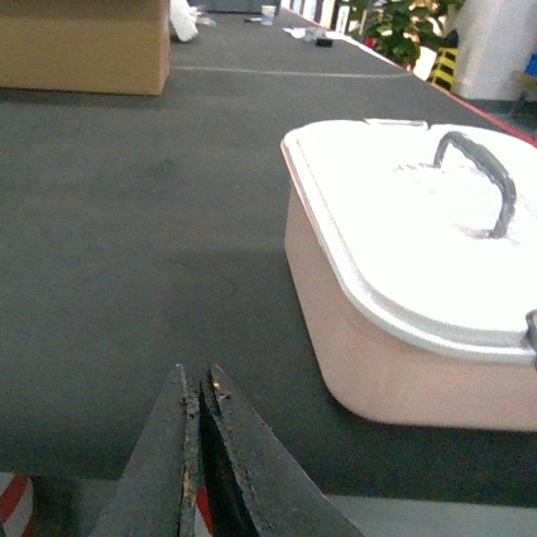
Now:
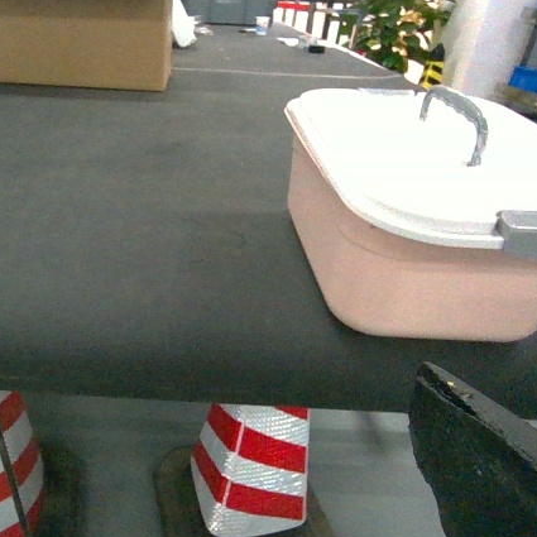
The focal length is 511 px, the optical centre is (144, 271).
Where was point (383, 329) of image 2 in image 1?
[386, 416]
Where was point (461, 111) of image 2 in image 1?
[483, 168]
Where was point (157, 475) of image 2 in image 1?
hidden
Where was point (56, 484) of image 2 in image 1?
[45, 509]
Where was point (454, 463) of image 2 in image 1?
on the gripper
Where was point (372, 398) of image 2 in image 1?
[372, 490]
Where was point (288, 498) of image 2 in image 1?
hidden
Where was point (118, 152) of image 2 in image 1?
[105, 172]
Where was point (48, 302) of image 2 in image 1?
[12, 373]
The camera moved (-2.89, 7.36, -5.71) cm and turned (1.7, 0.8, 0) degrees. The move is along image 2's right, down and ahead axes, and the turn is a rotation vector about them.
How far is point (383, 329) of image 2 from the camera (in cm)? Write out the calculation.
In image 1: (386, 416)
Lens distortion: small
Without the rotation = (386, 416) rotated by (-1.7, -0.8, 0) degrees = (379, 432)
Shift in y = 432 − 329 = 103 px
Pixels from centre = 432 − 271 = 161 px
Depth = (focal length × move down − pixels from centre × move ahead) ÷ shift = (511 × 7.36 − 161 × (-5.71)) ÷ 103 = (3760.96 − (-919.31)) ÷ 103 = 4680.27 ÷ 103 = 45.4 cm
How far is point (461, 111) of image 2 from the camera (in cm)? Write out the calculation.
In image 1: (483, 168)
Lens distortion: too large to triangulate
Depth ≈ 44.5 cm
